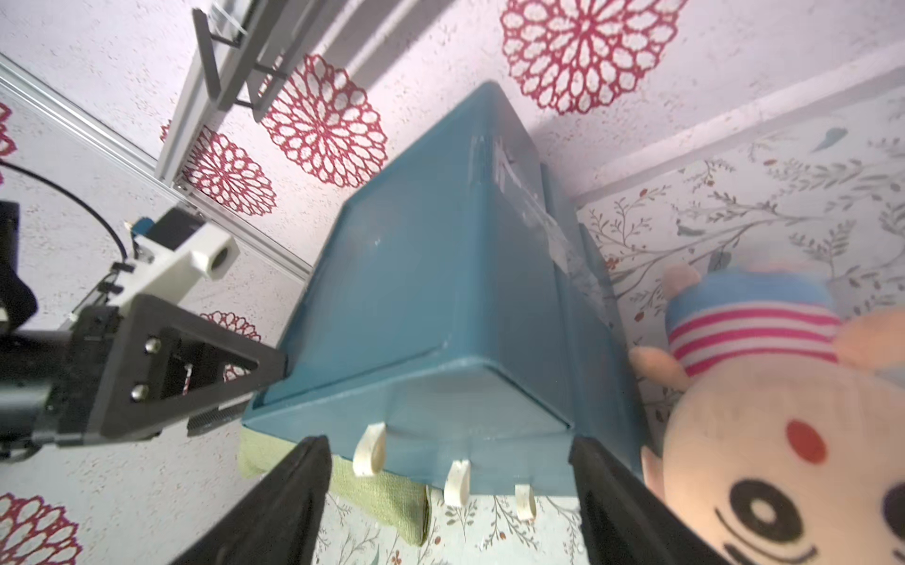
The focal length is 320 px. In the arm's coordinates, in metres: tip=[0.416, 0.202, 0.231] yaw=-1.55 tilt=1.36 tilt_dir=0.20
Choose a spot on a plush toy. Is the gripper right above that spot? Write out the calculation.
Plush toy: at (777, 473)
Spot straight below the gripper: (450, 457)
Offset right in the image ≈ 0.075 m
Offset up in the image ≈ 0.011 m, ignoring height (the point only appears below the landing spot because of the viewpoint)
Image right, in the arm's axes = (cos(yaw), sin(yaw)) = (cos(-1.55), sin(-1.55)) = (0.021, -1.000)
Image up, in the arm's axes = (-sin(yaw), cos(yaw)) = (1.000, 0.021)
Move = offset right · image right + offset up · image up = 0.075 · (0.021, -1.000) + 0.011 · (1.000, 0.021) = (0.013, -0.075) m
Goal = tip + move = (0.416, 0.202) + (0.013, -0.075) = (0.429, 0.127) m
Distance to move = √(0.013² + (-0.075)²) = 0.076 m
Lined up (within 0.02 m)? 0.076 ≥ 0.02, so no
